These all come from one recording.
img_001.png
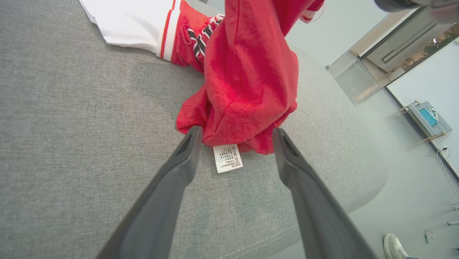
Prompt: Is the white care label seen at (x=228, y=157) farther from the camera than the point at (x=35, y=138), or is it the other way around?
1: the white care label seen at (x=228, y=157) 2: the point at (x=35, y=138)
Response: 1: the white care label seen at (x=228, y=157)

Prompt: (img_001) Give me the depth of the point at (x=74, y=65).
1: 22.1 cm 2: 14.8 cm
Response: 2: 14.8 cm

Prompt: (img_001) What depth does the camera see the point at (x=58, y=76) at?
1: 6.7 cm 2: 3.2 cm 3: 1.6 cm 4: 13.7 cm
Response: 4: 13.7 cm

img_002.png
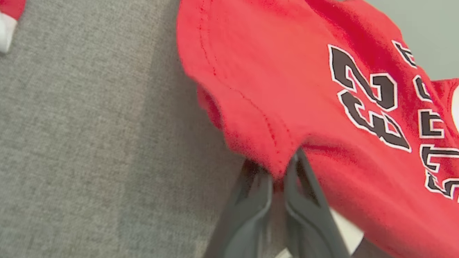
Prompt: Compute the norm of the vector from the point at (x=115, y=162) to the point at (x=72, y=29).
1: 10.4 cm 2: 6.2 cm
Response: 2: 6.2 cm

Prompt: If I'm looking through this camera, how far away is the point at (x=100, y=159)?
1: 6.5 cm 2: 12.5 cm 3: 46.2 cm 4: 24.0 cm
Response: 2: 12.5 cm

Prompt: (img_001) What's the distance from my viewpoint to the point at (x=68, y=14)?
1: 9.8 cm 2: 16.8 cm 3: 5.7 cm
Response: 2: 16.8 cm

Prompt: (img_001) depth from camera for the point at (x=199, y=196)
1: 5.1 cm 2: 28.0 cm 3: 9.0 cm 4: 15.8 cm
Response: 4: 15.8 cm

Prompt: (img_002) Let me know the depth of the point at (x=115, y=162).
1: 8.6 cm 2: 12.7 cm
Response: 2: 12.7 cm

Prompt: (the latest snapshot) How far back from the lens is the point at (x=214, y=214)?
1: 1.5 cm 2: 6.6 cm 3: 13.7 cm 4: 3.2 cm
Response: 3: 13.7 cm

